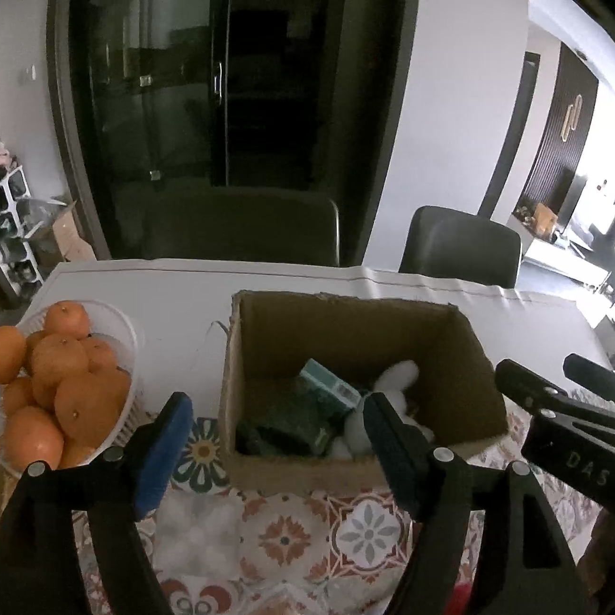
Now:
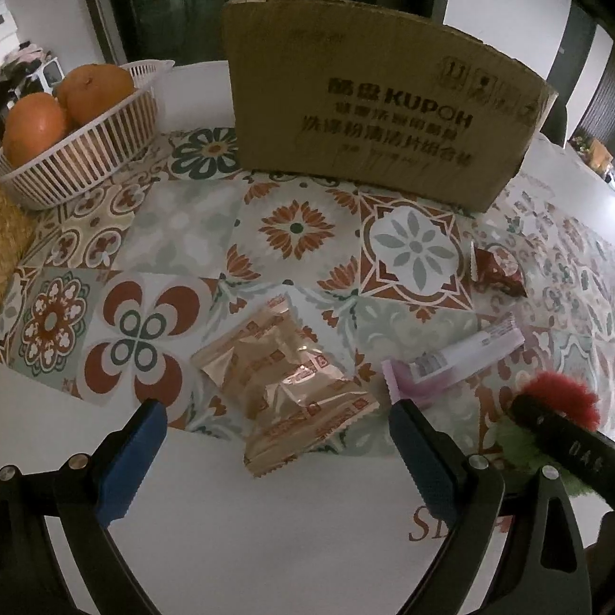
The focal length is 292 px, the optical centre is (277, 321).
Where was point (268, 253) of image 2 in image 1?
[268, 563]
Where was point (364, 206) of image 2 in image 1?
[332, 512]
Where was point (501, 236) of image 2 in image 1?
hidden
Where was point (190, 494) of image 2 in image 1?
out of view
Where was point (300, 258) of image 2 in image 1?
[290, 564]
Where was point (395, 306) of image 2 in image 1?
[352, 579]
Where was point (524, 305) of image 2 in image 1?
hidden
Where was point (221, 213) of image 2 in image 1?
[228, 531]
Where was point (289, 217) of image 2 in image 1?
[278, 532]
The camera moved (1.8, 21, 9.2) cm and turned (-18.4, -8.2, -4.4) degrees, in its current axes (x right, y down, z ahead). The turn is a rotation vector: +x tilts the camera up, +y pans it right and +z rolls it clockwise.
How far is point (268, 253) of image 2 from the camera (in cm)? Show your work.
Match in image 1: (268, 563)
Lens distortion: too large to triangulate
Depth by eye ~ 19.7 cm
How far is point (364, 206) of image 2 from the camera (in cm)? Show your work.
Match in image 1: (332, 512)
Lens distortion: too large to triangulate
Depth by eye ~ 21.2 cm
